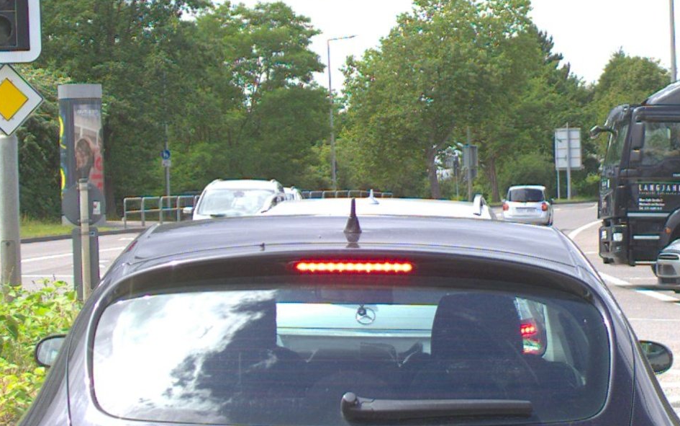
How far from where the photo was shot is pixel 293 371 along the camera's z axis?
264 inches

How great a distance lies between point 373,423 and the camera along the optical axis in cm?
525

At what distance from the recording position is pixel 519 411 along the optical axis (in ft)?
18.8

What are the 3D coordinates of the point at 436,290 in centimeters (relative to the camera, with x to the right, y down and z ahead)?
(21, 17, 542)

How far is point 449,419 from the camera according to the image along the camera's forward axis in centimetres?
568

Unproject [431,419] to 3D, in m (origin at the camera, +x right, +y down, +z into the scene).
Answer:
(0.21, 0.47, 5.68)

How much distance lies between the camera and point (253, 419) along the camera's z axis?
17.9 ft

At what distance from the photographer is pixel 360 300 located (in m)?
5.44

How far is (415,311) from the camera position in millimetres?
5486

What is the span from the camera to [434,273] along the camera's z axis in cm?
547

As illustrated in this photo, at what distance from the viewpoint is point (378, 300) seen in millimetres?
5470

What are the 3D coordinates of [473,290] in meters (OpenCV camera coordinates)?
(0.29, 0.17, 5.42)
